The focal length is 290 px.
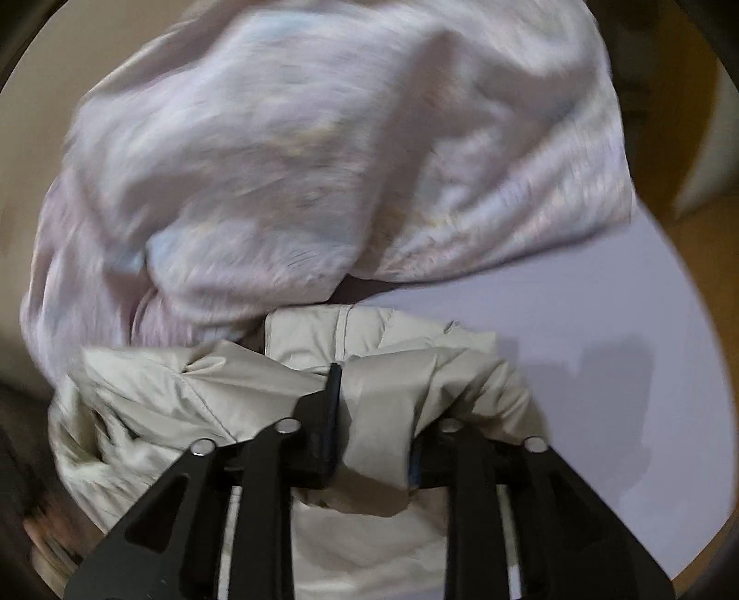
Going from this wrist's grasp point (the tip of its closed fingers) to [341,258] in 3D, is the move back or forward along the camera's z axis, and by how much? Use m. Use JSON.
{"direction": "forward", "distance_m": 0.136}

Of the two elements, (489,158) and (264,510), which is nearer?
(264,510)

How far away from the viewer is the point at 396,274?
29.9cm

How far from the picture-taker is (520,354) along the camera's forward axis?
0.813 feet

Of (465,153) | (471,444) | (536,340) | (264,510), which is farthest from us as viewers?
(536,340)

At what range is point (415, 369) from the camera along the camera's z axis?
0.312 feet

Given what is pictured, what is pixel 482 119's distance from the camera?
0.579 feet

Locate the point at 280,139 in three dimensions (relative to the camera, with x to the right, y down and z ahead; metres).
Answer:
(-0.063, -0.114, 0.172)

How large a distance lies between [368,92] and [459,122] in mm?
75

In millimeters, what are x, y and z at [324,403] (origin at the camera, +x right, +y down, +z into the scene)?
(-15, 35, 90)

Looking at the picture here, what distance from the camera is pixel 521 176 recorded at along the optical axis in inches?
8.66

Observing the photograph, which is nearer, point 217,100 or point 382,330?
point 217,100

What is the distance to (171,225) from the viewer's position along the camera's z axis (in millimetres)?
248

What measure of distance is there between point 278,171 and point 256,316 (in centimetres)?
17.3

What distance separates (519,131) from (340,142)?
0.512 ft

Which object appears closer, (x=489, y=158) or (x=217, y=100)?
(x=217, y=100)

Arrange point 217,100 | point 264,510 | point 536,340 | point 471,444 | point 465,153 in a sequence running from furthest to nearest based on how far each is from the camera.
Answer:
point 536,340 > point 465,153 > point 217,100 > point 471,444 > point 264,510

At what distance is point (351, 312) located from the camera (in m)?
0.281

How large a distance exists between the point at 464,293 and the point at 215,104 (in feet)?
0.961

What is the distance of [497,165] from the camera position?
0.693 ft

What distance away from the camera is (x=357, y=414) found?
0.088 m

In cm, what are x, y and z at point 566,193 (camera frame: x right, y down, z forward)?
(20.0, -10.7, 22.0)

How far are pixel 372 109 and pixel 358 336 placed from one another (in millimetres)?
196

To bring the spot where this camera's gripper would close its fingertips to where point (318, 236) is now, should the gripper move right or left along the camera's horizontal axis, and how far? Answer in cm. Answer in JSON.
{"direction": "left", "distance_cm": 4.7}

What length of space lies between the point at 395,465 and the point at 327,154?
19.2 centimetres

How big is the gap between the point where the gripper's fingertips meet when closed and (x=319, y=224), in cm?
15.5

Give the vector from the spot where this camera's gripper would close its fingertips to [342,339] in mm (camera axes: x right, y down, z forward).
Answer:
(-26, 3, 142)
